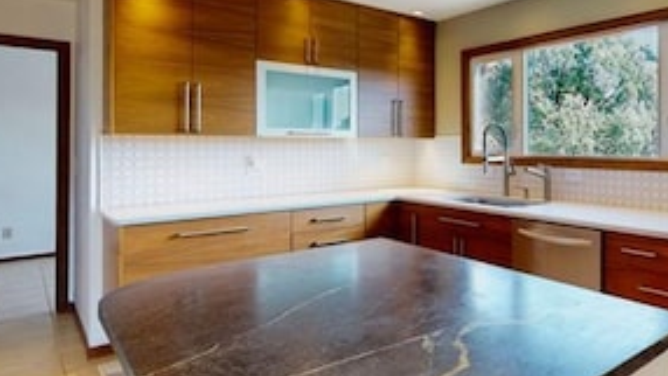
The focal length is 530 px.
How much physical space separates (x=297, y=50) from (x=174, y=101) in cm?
87

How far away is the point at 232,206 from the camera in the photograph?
354cm

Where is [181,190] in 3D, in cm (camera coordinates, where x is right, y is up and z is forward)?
(-89, 1, 388)

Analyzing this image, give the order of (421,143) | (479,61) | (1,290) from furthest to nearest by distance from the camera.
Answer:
(1,290) → (421,143) → (479,61)

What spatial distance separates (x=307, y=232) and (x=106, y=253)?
1068mm

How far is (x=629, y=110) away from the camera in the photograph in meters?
2.84

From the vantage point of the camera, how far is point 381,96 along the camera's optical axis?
426cm

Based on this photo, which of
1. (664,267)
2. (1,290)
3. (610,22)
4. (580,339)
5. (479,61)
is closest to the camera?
(580,339)

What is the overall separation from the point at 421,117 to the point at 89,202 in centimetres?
232

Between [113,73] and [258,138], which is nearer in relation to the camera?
[113,73]

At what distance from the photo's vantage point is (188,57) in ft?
11.6

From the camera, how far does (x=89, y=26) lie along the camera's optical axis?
357 centimetres

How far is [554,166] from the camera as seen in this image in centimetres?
335

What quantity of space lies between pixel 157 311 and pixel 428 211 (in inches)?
96.4

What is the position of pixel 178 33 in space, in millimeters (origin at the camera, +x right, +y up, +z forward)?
(-835, 927, 3489)

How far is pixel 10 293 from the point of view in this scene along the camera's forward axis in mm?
5507

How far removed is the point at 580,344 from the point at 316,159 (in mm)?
3463

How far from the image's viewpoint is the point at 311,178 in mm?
4347

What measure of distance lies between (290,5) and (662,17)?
2.43 metres

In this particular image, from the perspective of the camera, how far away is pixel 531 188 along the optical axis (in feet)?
11.6

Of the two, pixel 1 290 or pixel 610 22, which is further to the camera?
pixel 1 290

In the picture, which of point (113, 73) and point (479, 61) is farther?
point (479, 61)

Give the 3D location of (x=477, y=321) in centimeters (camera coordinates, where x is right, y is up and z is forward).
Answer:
(33, -29, 116)
